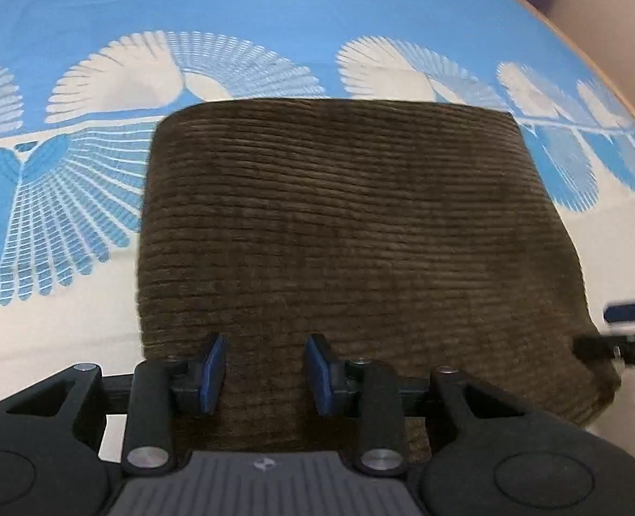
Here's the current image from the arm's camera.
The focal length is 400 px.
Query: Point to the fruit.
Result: no fruit in this image
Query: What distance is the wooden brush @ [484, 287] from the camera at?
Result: not visible
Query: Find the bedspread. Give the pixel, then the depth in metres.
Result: [12, 221], 0.224 m
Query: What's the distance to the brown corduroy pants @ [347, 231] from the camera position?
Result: ~0.211 m
